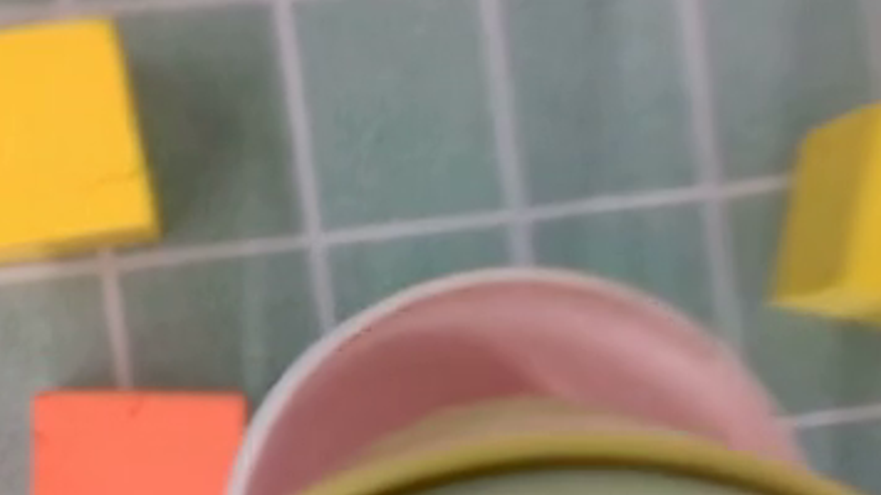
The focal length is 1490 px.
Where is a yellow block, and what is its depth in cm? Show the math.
Location: (23, 120)
Edge pixels: (9, 31), (46, 253)
Size in the image = √((46 − 9)² + (253 − 31)²) = 225 px
Real size ≈ 3.6 cm
Distance from the camera = focal length × real size / size in the image = 1490 × 3.6 / 225 = 23.8 cm
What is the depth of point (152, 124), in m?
0.289
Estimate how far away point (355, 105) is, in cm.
29.5
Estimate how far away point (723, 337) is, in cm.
30.4
